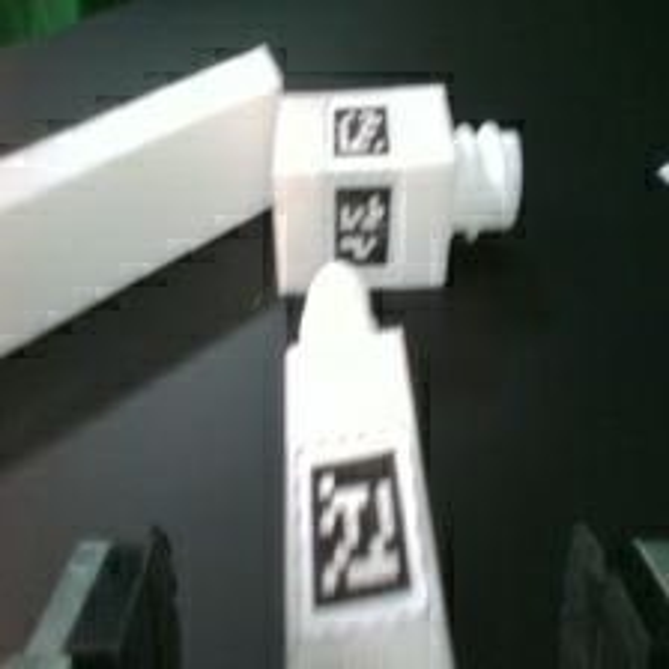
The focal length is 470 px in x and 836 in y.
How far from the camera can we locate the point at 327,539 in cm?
9.8

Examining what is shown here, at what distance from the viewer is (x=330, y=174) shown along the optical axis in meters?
0.160

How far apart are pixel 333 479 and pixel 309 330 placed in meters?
0.038

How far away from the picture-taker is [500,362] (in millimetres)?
160

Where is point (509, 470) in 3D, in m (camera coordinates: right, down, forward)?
(0.051, 0.024, 0.142)

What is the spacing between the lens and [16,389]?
0.161 metres

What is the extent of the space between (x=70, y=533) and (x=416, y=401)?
0.106 m

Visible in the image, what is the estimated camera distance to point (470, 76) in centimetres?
24.9

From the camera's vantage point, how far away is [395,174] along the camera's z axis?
6.32 inches

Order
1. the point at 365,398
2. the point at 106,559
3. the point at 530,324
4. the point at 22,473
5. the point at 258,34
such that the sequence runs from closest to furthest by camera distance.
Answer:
the point at 106,559, the point at 365,398, the point at 22,473, the point at 530,324, the point at 258,34

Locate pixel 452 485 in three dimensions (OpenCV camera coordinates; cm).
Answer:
(3.4, 2.6, 14.0)

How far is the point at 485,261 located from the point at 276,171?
83 millimetres

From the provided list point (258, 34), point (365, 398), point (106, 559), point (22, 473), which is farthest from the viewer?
point (258, 34)

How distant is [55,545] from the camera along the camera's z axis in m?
0.135

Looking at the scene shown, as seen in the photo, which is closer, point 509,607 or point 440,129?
point 509,607

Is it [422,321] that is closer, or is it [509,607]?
[509,607]

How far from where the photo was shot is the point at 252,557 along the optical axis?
13.1 centimetres

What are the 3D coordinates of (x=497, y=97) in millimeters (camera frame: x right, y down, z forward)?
(80, -66, 240)

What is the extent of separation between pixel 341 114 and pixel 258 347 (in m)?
0.057

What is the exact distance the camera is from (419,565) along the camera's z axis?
0.311 feet

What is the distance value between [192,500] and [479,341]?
9.9 centimetres

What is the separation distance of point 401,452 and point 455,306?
7.5cm

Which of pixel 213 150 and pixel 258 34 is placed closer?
pixel 213 150
